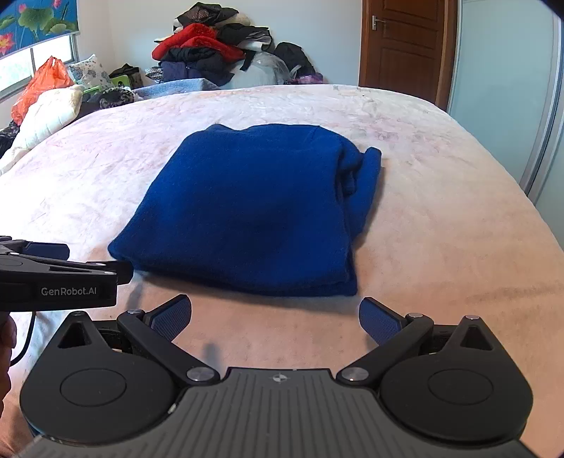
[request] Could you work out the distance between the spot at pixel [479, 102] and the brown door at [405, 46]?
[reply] 1458 mm
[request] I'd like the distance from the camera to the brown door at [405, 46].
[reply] 1684 mm
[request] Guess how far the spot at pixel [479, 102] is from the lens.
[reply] 767 mm
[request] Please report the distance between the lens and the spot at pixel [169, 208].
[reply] 223 mm
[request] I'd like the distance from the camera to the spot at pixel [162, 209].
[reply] 224 mm
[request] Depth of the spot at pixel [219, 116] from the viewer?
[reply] 498 mm
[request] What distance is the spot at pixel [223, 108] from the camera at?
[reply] 541 mm
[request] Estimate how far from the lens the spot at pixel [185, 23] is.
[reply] 1443 mm
